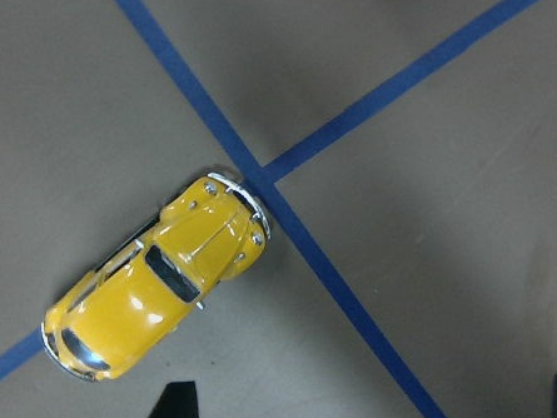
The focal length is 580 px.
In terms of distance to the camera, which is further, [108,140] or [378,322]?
[378,322]

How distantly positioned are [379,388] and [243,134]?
158 mm

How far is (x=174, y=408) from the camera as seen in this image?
13.4 cm

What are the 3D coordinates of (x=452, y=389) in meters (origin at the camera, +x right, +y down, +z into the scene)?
(0.097, 0.101, 0.323)

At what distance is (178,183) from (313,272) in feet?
0.273

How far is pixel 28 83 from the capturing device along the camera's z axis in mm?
282

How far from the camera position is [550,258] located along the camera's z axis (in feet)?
1.005

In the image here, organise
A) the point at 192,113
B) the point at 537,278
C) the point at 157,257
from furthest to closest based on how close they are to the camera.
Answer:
the point at 537,278 > the point at 192,113 > the point at 157,257

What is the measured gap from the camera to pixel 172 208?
0.913 ft

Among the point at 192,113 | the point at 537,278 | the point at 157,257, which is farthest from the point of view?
the point at 537,278

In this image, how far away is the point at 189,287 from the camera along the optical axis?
268mm

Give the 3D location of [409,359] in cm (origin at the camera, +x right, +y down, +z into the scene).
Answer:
(7.2, 8.3, 31.8)

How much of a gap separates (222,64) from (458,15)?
119 millimetres

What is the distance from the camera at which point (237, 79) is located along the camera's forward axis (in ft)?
0.929

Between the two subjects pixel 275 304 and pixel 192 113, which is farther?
pixel 275 304

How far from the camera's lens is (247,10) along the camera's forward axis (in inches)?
10.85

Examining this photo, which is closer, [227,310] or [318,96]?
[318,96]

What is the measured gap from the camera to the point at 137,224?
30.0 cm

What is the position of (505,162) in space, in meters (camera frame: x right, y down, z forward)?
(0.118, -0.024, 0.294)

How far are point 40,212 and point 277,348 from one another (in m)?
0.139

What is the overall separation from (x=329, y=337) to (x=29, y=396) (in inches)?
6.31

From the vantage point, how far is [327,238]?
0.302 m

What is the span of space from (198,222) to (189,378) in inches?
3.84
